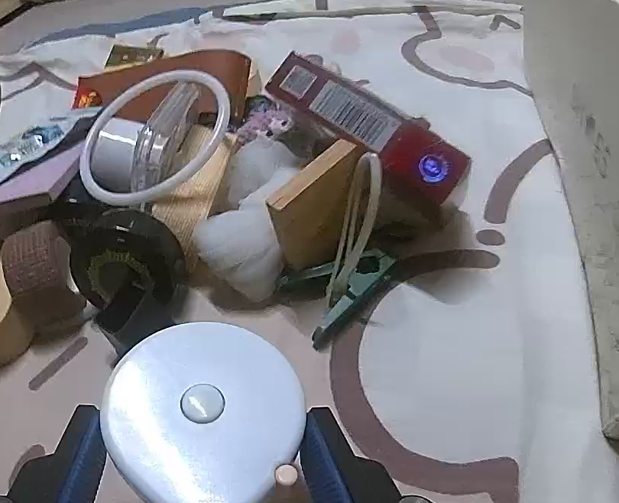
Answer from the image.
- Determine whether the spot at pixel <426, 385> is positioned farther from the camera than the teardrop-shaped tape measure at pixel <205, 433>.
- yes
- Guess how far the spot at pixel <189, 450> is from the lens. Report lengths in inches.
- The spot at pixel <189, 450> sits about 3.8 in away.
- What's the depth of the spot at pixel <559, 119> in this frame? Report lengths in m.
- The spot at pixel <559, 119> sits about 0.237 m away.
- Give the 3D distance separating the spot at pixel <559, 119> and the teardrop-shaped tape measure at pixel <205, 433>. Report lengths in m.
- Estimated: 0.247 m.
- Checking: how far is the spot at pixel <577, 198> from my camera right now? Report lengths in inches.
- I'd estimate 8.1 in.
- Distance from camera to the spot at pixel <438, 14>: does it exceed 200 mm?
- yes
